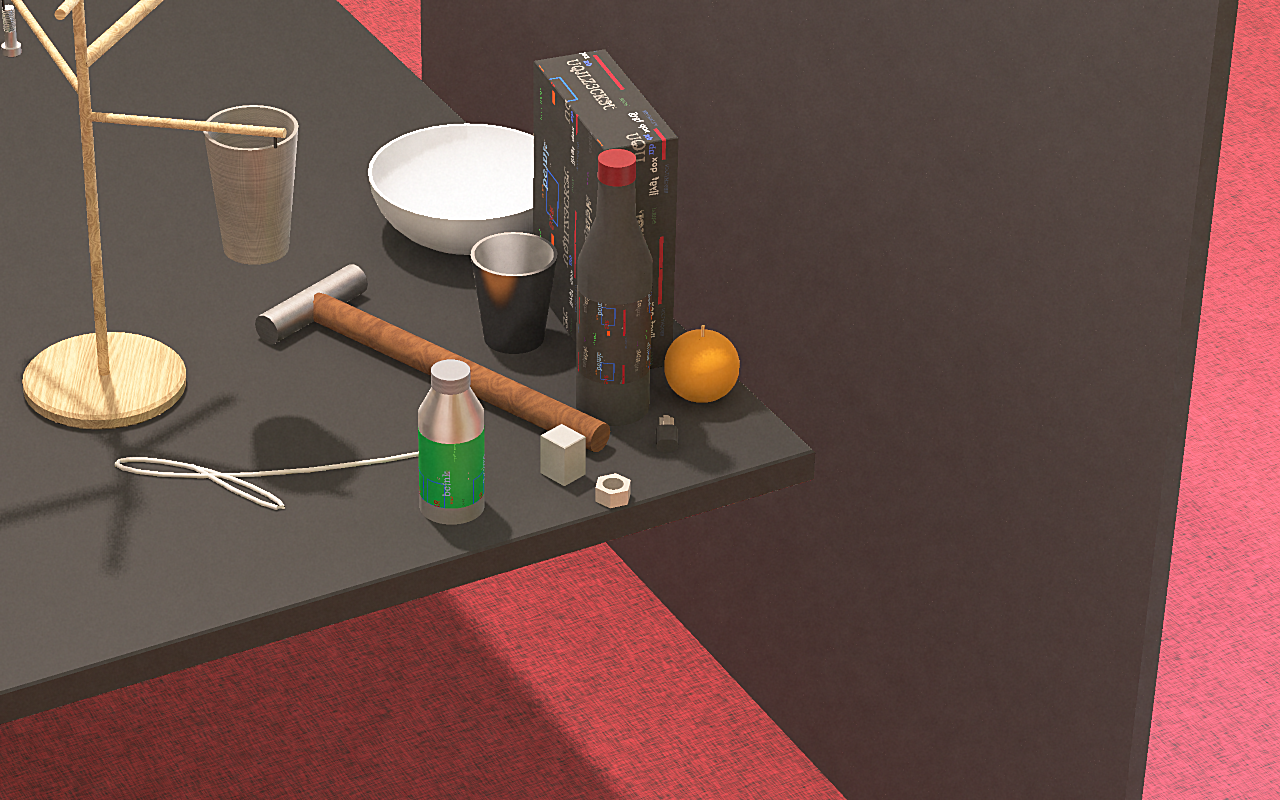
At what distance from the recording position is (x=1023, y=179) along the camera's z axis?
3.199 meters

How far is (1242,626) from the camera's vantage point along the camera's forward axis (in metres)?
4.092

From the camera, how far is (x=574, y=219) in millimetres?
2981

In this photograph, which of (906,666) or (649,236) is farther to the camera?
(906,666)

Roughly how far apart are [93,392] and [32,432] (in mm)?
61

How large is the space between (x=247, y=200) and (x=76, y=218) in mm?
429

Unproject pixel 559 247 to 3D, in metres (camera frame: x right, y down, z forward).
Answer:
(-0.067, -0.128, 3.032)

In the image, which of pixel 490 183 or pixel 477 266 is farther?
pixel 490 183

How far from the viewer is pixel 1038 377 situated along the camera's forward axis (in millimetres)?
3261

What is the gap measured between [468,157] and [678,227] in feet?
2.048

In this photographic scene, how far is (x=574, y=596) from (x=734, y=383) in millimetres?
1193

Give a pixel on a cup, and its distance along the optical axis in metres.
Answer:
(253, 183), 2.807 metres

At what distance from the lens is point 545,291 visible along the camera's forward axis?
299.8cm

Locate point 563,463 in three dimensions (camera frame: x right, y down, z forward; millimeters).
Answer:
(-60, 50, 2848)

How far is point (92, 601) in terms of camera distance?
2719mm

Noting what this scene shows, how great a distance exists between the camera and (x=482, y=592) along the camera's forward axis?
13.511ft

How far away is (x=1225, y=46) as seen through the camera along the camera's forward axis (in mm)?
2902

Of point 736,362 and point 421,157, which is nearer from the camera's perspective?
point 736,362
